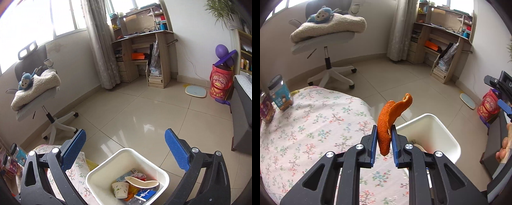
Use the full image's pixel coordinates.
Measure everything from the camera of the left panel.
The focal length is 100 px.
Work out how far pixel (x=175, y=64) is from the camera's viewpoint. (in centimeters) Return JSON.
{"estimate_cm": 116.6}
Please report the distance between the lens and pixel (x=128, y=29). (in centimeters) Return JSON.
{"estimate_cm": 136.0}
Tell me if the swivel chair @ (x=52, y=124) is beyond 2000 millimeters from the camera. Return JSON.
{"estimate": false}
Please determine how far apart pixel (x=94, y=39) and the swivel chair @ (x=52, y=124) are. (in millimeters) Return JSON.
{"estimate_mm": 1139}
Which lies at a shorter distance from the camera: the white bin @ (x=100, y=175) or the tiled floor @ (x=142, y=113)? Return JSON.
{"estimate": "white bin"}
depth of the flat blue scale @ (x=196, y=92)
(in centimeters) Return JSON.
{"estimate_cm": 91.1}
